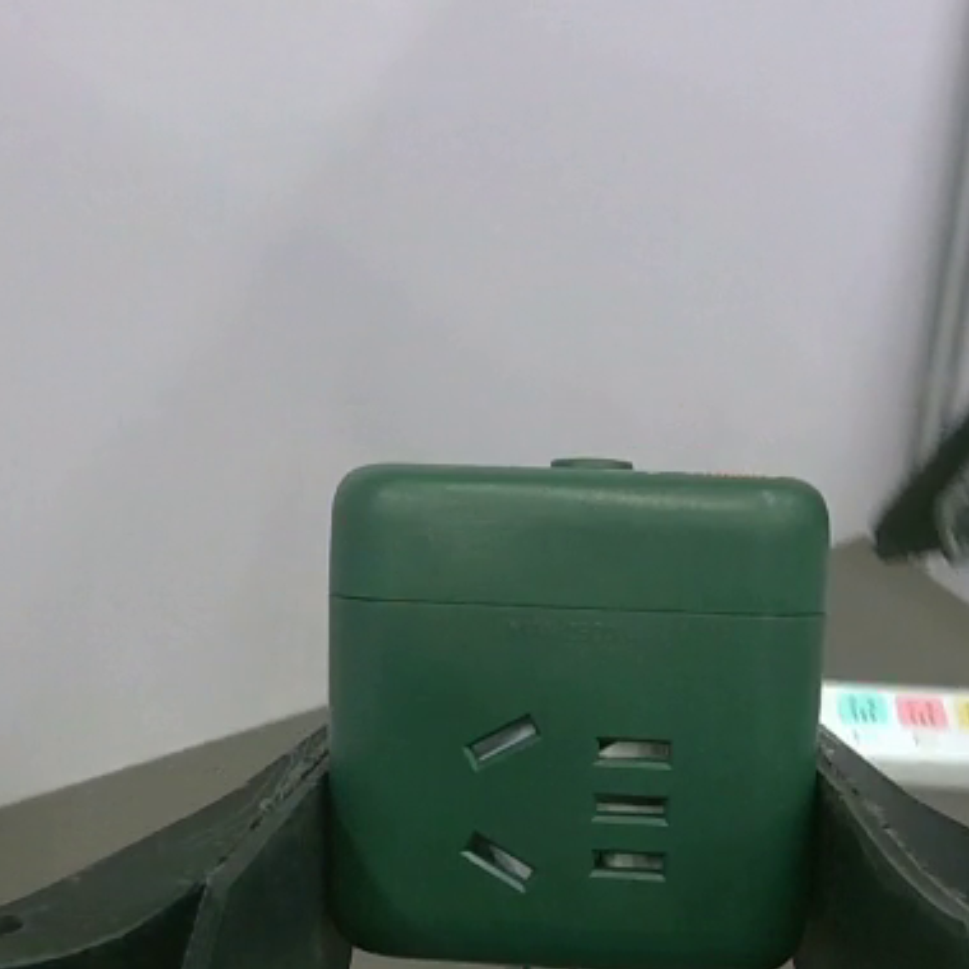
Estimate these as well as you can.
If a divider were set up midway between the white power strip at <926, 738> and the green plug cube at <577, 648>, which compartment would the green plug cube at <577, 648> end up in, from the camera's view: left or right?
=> Left
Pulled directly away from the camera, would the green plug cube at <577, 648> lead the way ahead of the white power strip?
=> No
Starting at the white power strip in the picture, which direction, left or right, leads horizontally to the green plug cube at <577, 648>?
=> Left
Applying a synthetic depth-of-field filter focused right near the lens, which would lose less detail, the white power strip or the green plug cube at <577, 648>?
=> The green plug cube
